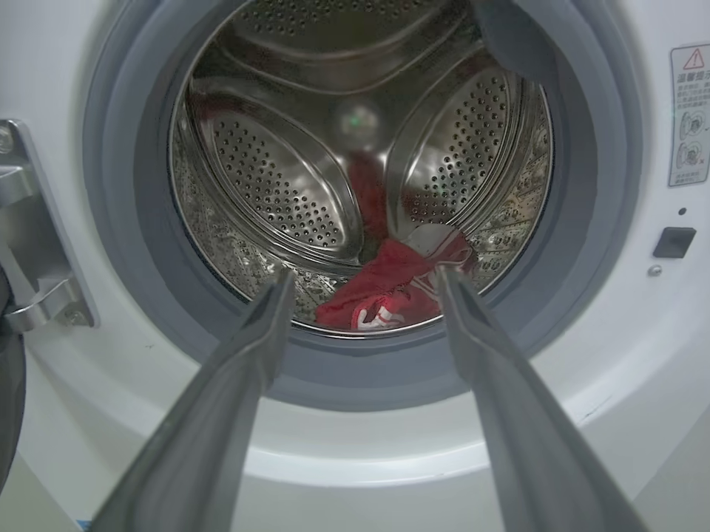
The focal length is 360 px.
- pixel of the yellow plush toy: Not in the image
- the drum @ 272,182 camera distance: 627 millimeters
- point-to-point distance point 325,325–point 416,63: 398 millimeters
